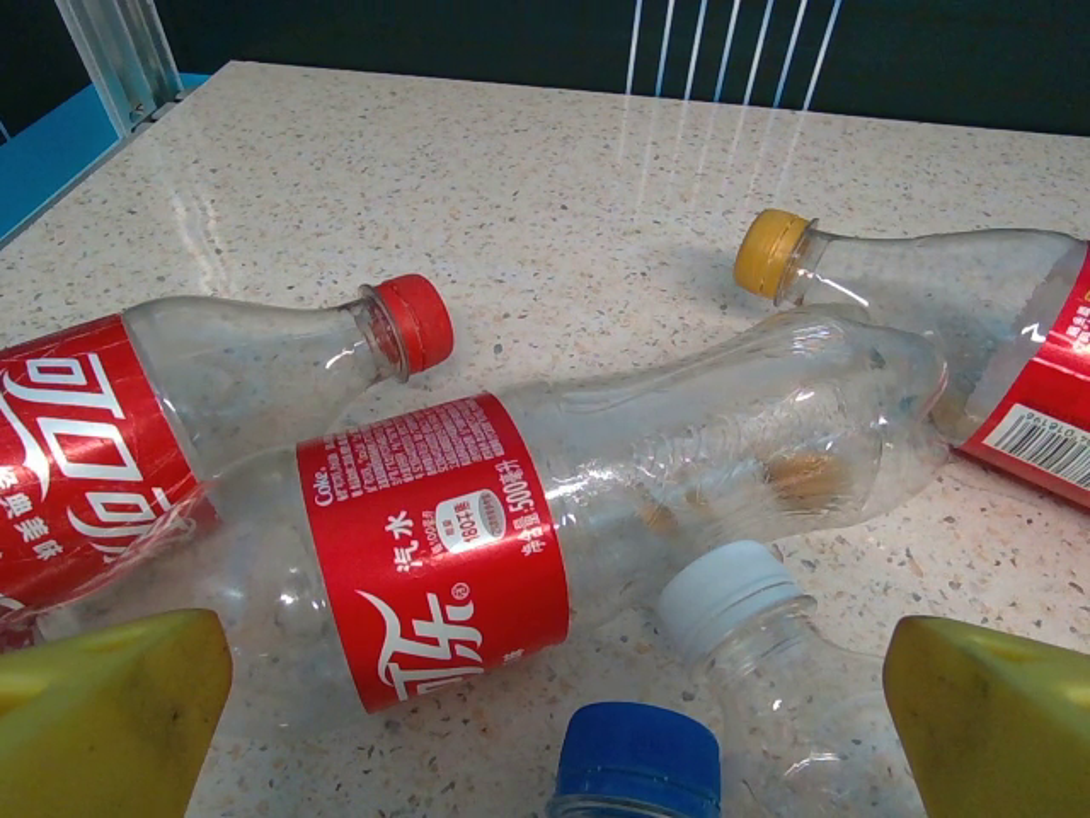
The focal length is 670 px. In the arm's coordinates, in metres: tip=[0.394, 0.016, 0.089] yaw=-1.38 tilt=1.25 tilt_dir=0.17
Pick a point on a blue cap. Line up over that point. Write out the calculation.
Blue cap: at (641, 754)
Spot straight below the gripper: (534, 801)
Offset right in the image ≈ 0.018 m
Offset up in the image ≈ -0.002 m
Image right, in the arm's axes = (cos(yaw), sin(yaw)) = (cos(-1.38), sin(-1.38)) = (0.190, -0.982)
Image up, in the arm's axes = (-sin(yaw), cos(yaw)) = (0.982, 0.190)
Move = offset right × image right + offset up × image up = 0.018 × (0.190, -0.982) + (-0.002) × (0.982, 0.190) = (0.001, -0.018) m
New position = tip + move = (0.394, 0.016) + (0.001, -0.018) = (0.395, -0.002) m
Distance to move = √(0.001² + (-0.018)²) = 0.018 m
Already lined up (within 0.02 m)? 0.018 < 0.02, so yes
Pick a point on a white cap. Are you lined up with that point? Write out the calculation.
White cap: at (736, 580)
Spot straight below the gripper: (534, 801)
Offset right in the image ≈ 0.041 m
Offset up in the image ≈ 0.033 m
Image right, in the arm's axes = (cos(yaw), sin(yaw)) = (cos(-1.38), sin(-1.38)) = (0.190, -0.982)
Image up, in the arm's axes = (-sin(yaw), cos(yaw)) = (0.982, 0.190)
Move = offset right × image right + offset up × image up = 0.041 × (0.190, -0.982) + 0.033 × (0.982, 0.190) = (0.040, -0.034) m
New position = tip + move = (0.394, 0.016) + (0.040, -0.034) = (0.434, -0.018) m
Distance to move = √(0.040² + (-0.034)²) = 0.052 m
Lined up (within 0.02 m)? 0.052 ≥ 0.02, so no
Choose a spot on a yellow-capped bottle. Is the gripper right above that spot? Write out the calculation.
Yellow-capped bottle: at (1012, 341)
Spot straight below the gripper: (534, 801)
Offset right in the image ≈ 0.127 m
Offset up in the image ≈ 0.100 m
Image right, in the arm's axes = (cos(yaw), sin(yaw)) = (cos(-1.38), sin(-1.38)) = (0.190, -0.982)
Image up, in the arm's axes = (-sin(yaw), cos(yaw)) = (0.982, 0.190)
Move = offset right × image right + offset up × image up = 0.127 × (0.190, -0.982) + 0.100 × (0.982, 0.190) = (0.122, -0.106) m
New position = tip + move = (0.394, 0.016) + (0.122, -0.106) = (0.516, -0.090) m
Distance to move = √(0.122² + (-0.106)²) = 0.162 m
Lined up (within 0.02 m)? 0.162 ≥ 0.02, so no
